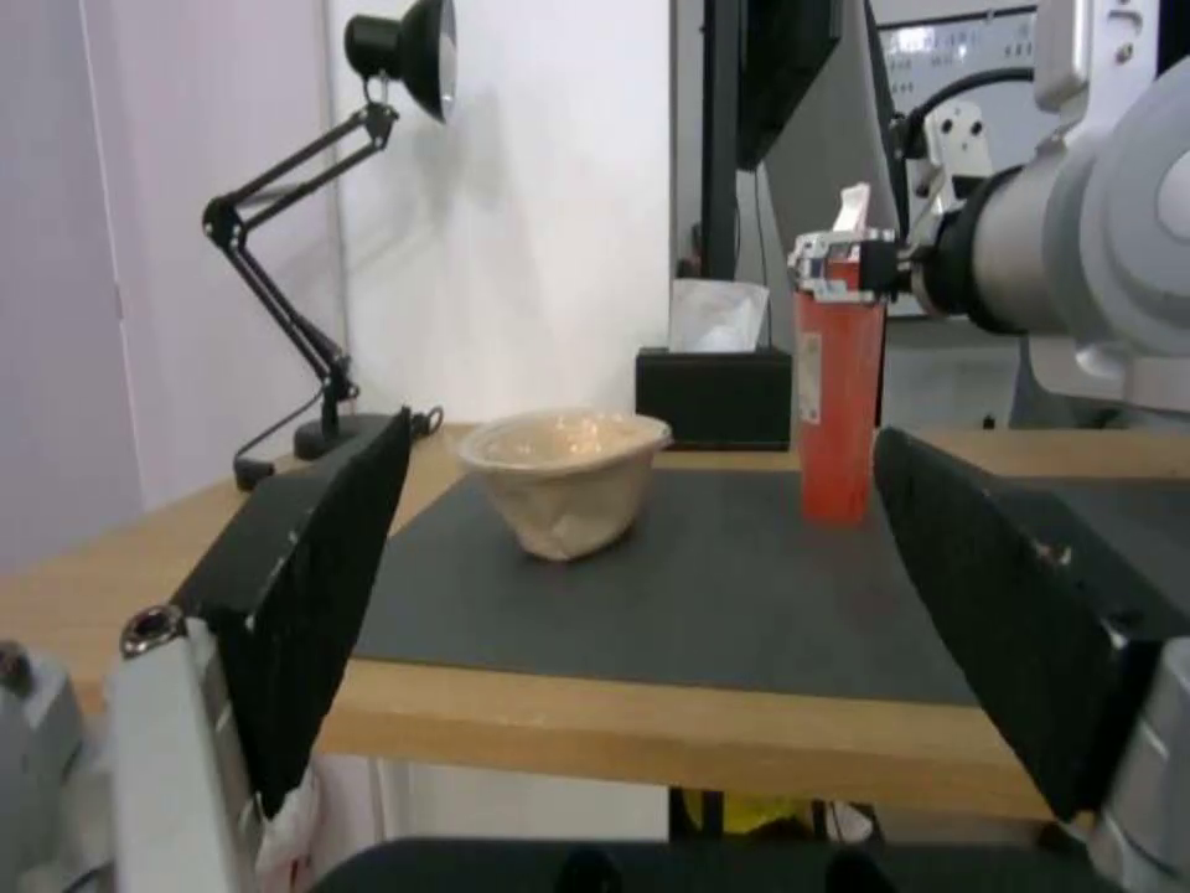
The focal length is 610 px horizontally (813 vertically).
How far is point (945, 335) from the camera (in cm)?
266.3
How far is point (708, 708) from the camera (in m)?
0.317
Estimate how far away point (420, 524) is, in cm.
56.1
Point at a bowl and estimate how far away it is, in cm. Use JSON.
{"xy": [564, 473], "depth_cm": 42.3}
